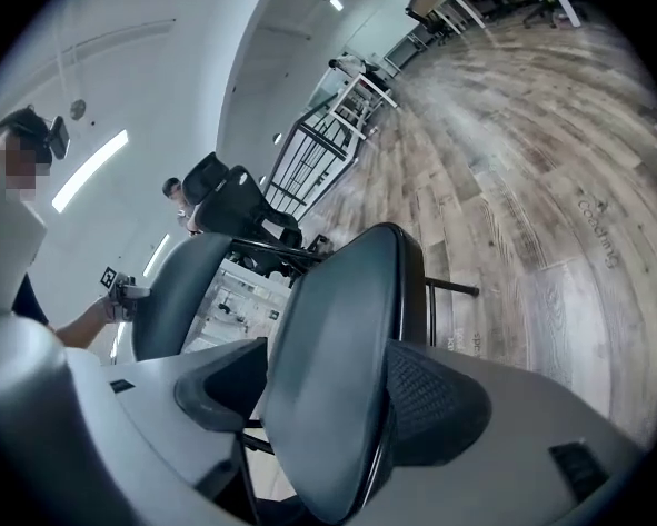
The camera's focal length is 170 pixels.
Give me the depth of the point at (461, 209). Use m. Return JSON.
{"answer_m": 0.546}
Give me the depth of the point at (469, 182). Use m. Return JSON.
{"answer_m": 0.546}
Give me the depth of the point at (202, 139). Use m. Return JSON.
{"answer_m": 2.199}
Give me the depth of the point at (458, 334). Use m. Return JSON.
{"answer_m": 0.397}
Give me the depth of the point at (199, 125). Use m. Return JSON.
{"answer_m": 1.939}
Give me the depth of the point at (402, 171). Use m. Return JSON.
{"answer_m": 1.021}
